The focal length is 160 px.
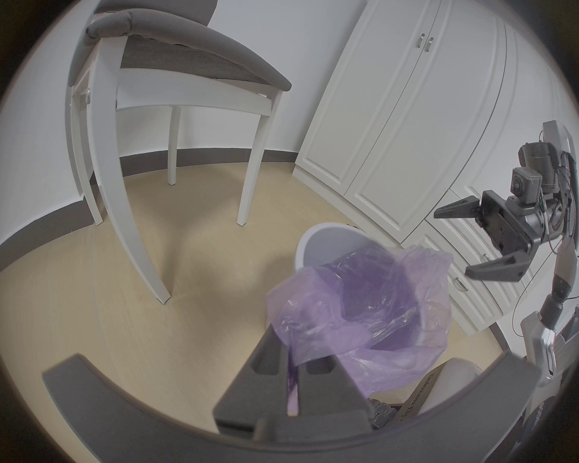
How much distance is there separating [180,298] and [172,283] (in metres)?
0.044

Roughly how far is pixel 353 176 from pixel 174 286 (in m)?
0.877

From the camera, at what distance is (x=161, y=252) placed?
0.344 meters

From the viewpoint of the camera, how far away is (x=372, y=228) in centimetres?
79.5

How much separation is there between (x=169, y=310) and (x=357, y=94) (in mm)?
1109

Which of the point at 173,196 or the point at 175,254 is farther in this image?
the point at 173,196

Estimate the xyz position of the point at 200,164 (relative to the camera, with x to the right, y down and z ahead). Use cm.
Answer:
(-48.0, -36.7, 73.3)

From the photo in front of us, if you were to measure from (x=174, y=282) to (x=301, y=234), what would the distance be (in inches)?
17.93

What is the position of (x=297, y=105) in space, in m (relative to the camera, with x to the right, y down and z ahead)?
(0.054, -0.864, 0.878)

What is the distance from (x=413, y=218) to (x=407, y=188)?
0.490 feet

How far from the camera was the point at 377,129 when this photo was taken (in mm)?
605

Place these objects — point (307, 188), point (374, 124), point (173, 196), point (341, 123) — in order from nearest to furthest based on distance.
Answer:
point (173, 196), point (374, 124), point (341, 123), point (307, 188)

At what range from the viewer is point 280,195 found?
0.777 metres

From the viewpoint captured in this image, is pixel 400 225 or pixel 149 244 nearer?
pixel 149 244

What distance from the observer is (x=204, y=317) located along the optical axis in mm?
286

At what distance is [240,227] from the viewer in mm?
521

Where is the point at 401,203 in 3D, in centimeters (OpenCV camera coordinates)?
(54.1, -14.2, 64.9)

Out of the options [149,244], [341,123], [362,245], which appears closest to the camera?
[362,245]

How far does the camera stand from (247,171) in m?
0.409

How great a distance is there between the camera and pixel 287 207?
0.721 m

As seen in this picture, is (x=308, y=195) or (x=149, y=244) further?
(x=308, y=195)

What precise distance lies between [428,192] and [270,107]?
2.372ft

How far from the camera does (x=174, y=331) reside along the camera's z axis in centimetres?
23.7
